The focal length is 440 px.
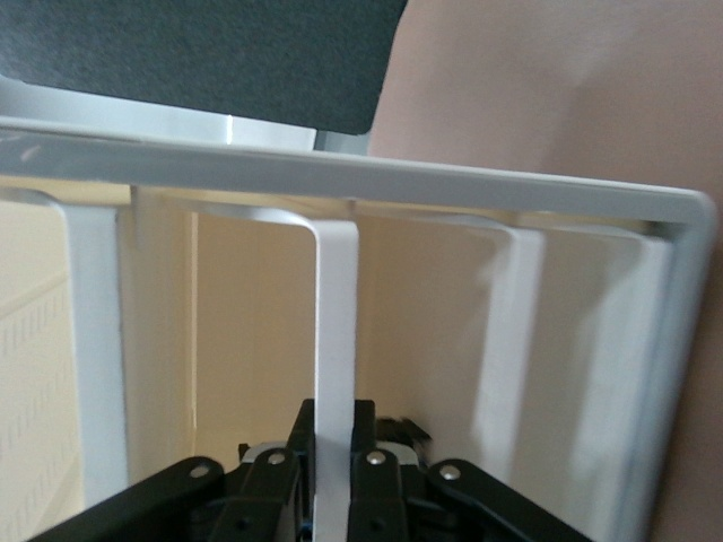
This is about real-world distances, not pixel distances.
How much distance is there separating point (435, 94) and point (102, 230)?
384 millimetres

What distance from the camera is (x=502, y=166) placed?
0.325m

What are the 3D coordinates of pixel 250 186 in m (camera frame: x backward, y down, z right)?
(-0.121, -0.025, -0.032)

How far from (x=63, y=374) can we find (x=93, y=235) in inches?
6.94

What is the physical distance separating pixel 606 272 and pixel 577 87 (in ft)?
0.427

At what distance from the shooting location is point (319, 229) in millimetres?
124

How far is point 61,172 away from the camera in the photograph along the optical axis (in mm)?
108

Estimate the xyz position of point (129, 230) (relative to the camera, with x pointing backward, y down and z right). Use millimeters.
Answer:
(-124, -13, -67)

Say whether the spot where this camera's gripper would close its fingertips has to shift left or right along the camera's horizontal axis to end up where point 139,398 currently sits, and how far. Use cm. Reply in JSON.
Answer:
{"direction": "left", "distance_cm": 6.0}

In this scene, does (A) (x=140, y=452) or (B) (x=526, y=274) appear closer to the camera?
(A) (x=140, y=452)

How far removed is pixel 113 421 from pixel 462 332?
143 millimetres

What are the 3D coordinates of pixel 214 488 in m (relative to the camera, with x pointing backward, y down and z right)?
(-0.108, 0.053, -0.038)

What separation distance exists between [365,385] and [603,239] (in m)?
0.180

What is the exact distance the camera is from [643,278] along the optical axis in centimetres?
18.4

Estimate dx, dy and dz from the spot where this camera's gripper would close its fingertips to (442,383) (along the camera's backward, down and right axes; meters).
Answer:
(-0.060, -0.007, 0.050)

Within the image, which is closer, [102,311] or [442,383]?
[102,311]

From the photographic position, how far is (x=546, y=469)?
0.220 meters

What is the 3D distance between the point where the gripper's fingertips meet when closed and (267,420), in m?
0.132

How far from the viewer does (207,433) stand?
0.880 feet

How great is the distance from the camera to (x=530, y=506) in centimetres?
9.7

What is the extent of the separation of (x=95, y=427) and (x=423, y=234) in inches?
6.60

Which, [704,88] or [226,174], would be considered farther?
[704,88]

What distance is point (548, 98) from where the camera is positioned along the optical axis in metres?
0.282

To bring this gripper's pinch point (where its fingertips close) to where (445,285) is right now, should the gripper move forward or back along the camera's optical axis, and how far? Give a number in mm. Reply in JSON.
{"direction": "forward", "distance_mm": 54}

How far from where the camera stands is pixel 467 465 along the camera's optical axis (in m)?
0.112

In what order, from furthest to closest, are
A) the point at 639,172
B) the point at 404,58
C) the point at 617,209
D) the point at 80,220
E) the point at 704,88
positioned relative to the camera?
the point at 404,58
the point at 639,172
the point at 704,88
the point at 617,209
the point at 80,220

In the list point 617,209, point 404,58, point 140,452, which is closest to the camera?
point 140,452
